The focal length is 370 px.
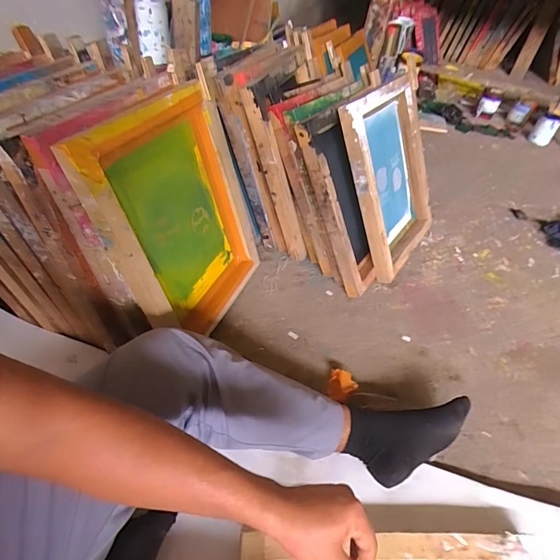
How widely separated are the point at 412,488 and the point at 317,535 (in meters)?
0.357

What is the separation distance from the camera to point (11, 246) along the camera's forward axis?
637 millimetres

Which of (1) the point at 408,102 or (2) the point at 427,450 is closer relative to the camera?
(2) the point at 427,450

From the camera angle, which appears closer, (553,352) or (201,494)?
(201,494)

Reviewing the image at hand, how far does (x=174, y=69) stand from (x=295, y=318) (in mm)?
596

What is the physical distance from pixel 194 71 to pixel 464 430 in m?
0.940

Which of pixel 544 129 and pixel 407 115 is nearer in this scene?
pixel 407 115

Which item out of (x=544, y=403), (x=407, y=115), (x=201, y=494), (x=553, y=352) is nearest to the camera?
(x=201, y=494)

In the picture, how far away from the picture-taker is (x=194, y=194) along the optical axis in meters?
0.789

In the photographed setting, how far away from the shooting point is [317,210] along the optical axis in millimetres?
918

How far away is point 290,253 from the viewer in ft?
3.484

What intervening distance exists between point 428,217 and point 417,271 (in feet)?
0.793

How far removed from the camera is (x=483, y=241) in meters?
1.220

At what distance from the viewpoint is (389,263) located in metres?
1.003

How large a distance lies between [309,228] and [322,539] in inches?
28.01

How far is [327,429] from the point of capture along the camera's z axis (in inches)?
25.65

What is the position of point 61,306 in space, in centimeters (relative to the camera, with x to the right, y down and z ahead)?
(-42.1, 5.0, 71.4)

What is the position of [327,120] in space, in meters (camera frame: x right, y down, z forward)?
(0.107, -0.361, 0.837)

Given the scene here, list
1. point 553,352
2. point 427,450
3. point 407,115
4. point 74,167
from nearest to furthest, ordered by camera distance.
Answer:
point 74,167, point 427,450, point 553,352, point 407,115

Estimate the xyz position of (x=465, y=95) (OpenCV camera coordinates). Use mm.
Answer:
(1014, -1007, 2026)

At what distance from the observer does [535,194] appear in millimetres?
1493

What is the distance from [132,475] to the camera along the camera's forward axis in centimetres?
37.3

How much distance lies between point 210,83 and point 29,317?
2.039 ft
